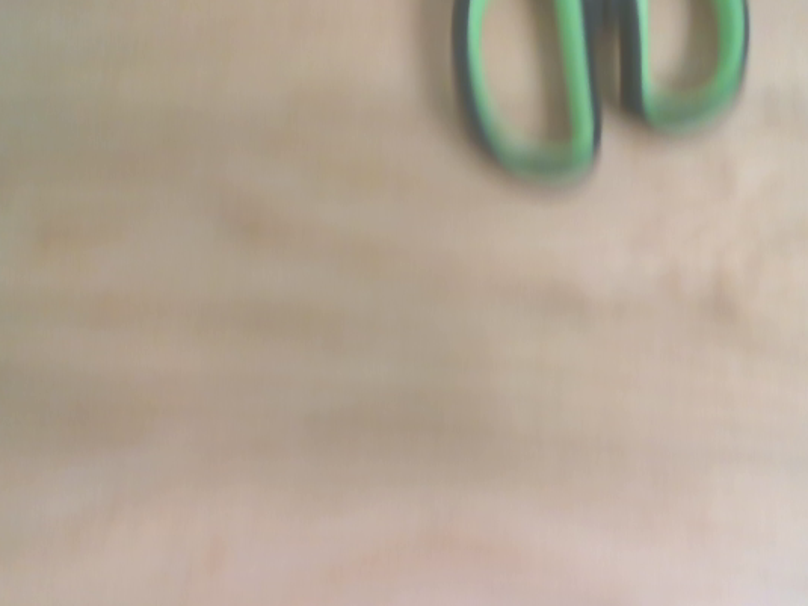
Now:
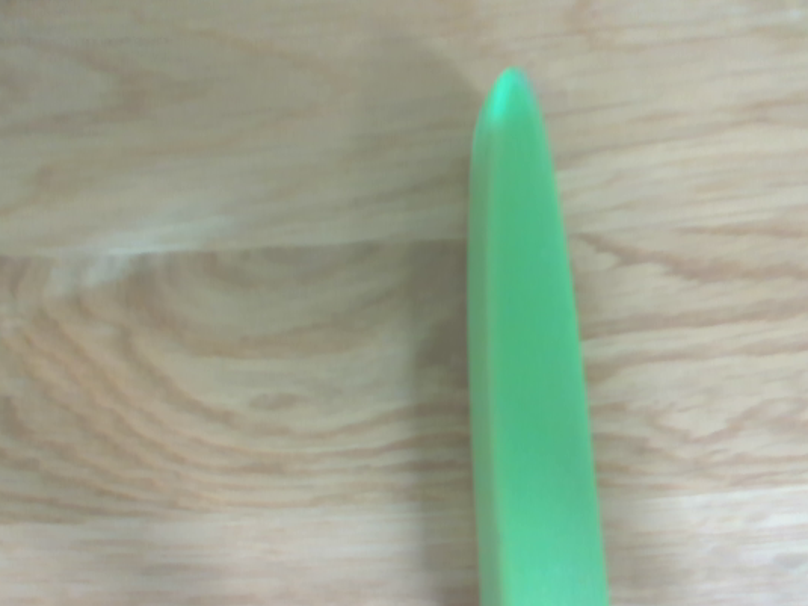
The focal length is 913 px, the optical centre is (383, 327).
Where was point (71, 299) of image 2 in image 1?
out of view
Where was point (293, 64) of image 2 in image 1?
out of view
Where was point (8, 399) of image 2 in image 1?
out of view
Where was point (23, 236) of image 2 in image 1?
out of view
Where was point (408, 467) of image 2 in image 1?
out of view
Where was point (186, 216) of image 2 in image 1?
out of view
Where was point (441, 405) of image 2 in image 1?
out of view
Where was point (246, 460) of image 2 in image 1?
out of view
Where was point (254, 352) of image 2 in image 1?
out of view
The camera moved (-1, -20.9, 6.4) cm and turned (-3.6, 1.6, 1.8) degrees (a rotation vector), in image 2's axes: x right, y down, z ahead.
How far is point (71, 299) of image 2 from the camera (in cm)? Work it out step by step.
Same point in image 1: out of view, so can't triangulate
Depth by eye ≈ 17.5 cm
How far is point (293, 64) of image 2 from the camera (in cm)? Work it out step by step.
Same point in image 1: out of view, so can't triangulate
Depth by eye ≈ 17.7 cm
